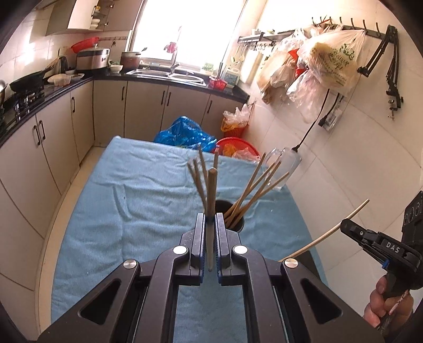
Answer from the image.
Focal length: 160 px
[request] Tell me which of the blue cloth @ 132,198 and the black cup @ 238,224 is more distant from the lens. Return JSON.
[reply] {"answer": "blue cloth"}
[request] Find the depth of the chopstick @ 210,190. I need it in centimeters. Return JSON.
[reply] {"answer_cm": 12.7}
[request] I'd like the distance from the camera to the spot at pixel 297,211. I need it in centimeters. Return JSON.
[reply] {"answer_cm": 53.7}
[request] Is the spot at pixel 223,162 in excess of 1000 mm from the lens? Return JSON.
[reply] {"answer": false}
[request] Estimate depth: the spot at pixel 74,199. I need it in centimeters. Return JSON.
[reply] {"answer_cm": 94.3}
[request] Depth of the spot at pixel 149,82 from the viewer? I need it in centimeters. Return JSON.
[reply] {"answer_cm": 112.3}
